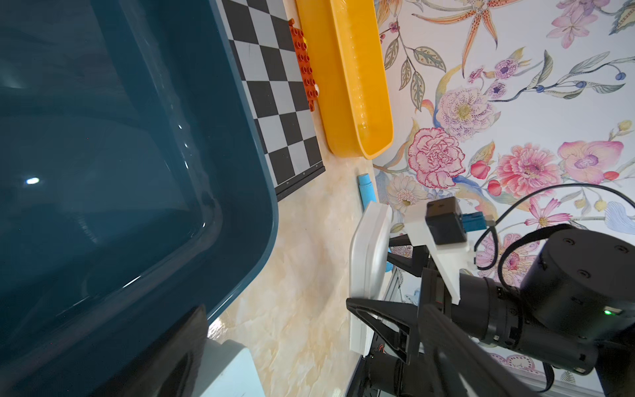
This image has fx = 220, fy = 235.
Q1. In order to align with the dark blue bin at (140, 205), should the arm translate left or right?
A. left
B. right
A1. A. left

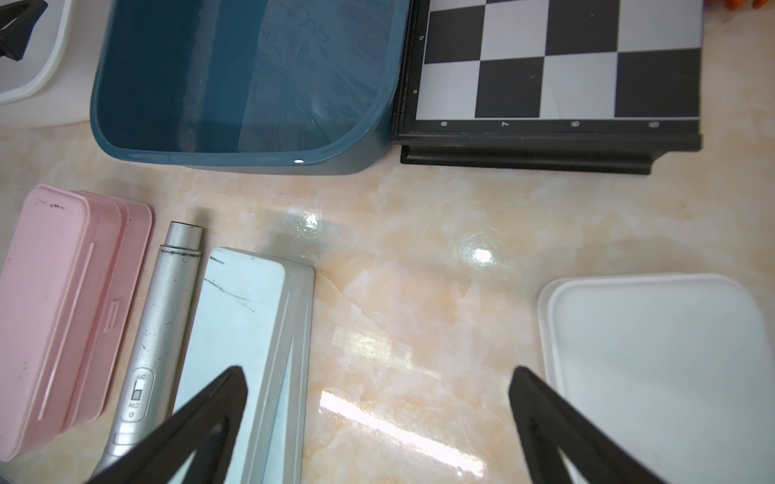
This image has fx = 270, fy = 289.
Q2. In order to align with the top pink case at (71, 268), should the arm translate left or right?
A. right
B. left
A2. B. left

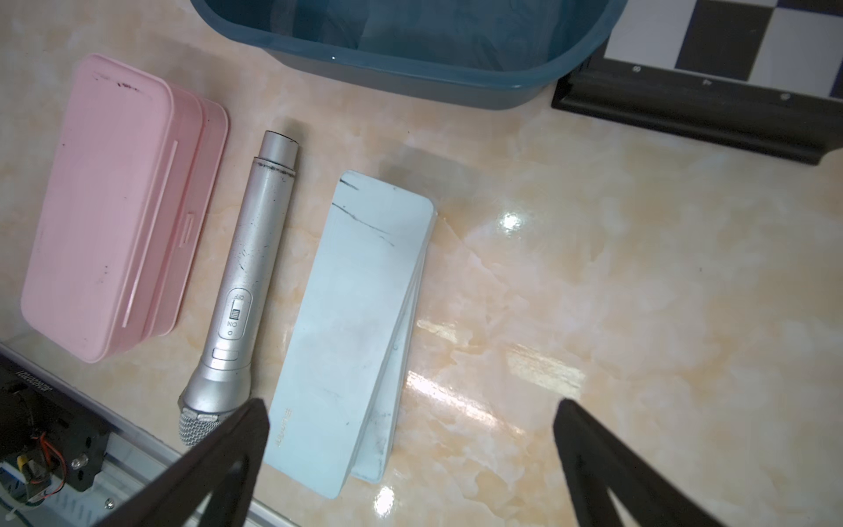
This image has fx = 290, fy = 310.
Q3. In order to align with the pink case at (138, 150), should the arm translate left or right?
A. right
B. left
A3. B. left

